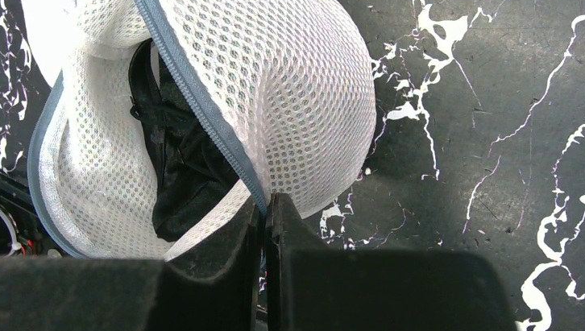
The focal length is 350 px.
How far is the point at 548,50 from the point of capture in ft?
0.609

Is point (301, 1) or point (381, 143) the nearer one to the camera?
point (301, 1)

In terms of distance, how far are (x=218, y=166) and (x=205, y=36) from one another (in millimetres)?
114

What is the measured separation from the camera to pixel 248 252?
9.3 centimetres

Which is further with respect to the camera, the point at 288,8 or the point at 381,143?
the point at 381,143

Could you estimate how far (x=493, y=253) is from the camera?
8.74 inches

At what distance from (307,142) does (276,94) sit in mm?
26

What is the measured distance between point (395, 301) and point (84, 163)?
0.181m

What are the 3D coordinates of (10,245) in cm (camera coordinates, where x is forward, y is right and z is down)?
(35.1, -29.0, 8.2)

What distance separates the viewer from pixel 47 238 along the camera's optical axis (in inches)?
14.03

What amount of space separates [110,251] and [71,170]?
0.045 m

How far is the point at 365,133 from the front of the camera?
0.560ft

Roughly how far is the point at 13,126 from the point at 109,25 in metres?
0.252

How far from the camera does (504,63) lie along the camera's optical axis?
0.194 m

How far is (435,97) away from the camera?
0.209 meters

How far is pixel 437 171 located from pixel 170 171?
0.536 feet

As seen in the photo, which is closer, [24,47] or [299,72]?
[299,72]

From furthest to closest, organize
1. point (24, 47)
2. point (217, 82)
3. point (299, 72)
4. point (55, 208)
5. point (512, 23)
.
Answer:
point (24, 47) → point (512, 23) → point (55, 208) → point (299, 72) → point (217, 82)

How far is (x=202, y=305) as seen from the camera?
0.160 ft

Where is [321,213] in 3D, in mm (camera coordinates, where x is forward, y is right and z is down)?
(253, 21, 34)

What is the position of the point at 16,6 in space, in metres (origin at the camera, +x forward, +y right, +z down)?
(0.293, -0.239, -0.138)

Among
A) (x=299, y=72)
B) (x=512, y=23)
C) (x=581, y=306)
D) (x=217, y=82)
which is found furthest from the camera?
(x=581, y=306)

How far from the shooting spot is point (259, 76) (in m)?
0.116
